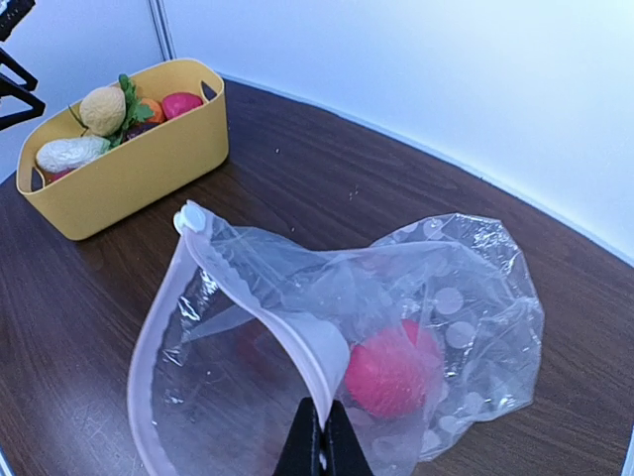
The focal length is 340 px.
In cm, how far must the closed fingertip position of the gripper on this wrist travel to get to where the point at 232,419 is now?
23.7

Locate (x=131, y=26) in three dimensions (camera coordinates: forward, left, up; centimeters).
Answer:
(62.4, 47.1, 51.7)

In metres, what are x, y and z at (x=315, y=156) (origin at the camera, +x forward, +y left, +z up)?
(0.484, 0.009, 0.117)

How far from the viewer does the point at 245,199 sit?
0.431 metres

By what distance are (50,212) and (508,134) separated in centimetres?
62.0

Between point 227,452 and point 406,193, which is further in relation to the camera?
point 406,193

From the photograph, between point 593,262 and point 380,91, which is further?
point 380,91

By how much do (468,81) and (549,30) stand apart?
141mm

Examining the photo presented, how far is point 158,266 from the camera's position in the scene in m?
0.368

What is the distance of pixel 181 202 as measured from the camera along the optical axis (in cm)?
43.1

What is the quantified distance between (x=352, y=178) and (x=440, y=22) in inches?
9.95

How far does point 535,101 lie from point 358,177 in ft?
0.888

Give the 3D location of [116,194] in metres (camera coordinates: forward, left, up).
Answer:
(0.367, 0.258, 0.052)

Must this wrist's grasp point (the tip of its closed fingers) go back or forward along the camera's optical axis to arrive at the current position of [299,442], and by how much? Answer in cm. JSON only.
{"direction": "back", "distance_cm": 2.4}

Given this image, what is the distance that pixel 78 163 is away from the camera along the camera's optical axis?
39.0 cm

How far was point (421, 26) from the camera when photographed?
1.275 ft

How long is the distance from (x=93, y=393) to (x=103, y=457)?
0.231ft

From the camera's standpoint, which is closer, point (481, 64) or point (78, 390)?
point (78, 390)

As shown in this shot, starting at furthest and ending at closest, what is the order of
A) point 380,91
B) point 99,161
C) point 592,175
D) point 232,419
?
point 380,91, point 592,175, point 99,161, point 232,419

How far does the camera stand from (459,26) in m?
0.357

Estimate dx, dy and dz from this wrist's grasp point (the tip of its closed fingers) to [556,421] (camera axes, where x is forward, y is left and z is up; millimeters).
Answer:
(158, -240, -137)

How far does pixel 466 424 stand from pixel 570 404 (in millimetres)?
131

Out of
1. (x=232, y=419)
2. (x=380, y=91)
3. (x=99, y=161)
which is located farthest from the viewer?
(x=380, y=91)

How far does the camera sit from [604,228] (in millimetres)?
390

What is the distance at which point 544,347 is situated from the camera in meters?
0.301

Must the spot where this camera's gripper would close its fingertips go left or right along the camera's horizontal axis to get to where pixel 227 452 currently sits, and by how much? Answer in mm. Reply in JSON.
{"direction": "left", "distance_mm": 88}

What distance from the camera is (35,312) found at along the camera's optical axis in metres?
0.320
